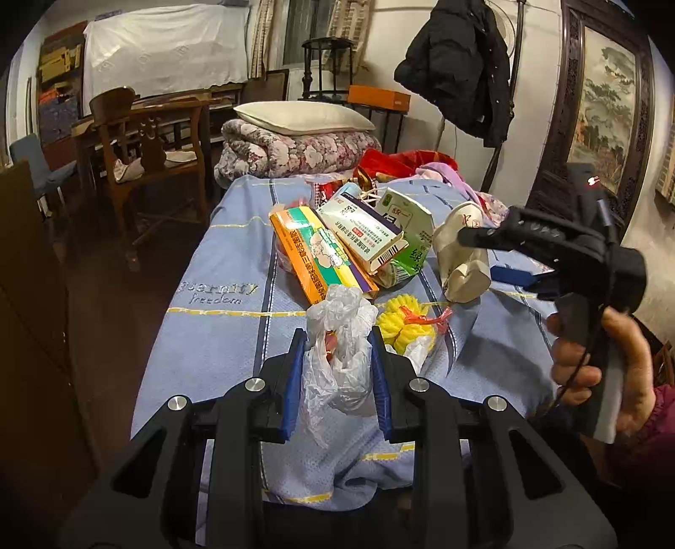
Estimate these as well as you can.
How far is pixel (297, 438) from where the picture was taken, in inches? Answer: Approximately 5.5 in.
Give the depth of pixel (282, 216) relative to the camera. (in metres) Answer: Its depth is about 0.235 m.
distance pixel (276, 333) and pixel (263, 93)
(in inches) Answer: It's about 120.2 in.
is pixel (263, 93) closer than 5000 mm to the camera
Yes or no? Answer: Yes
